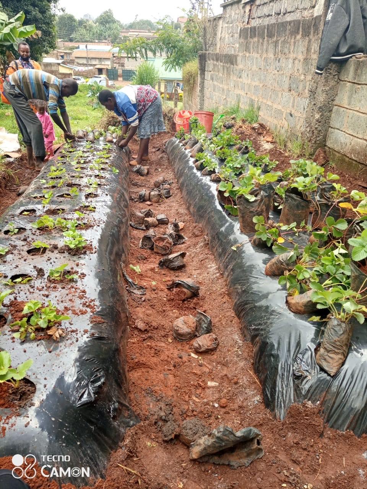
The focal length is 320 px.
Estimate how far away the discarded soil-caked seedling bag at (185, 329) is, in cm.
277.3
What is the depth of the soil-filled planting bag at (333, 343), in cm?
182.3
